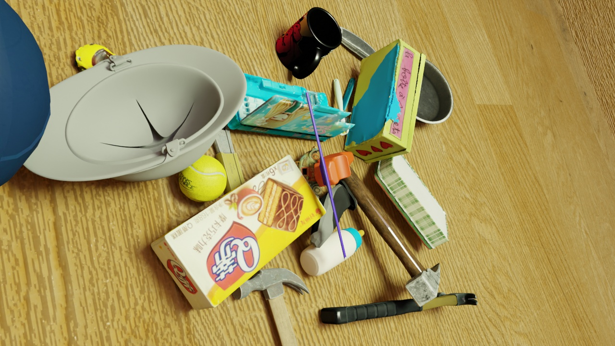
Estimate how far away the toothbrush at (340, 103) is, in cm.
86.6
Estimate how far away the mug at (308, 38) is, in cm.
81.7
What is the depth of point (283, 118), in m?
0.683
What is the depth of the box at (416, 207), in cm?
90.3
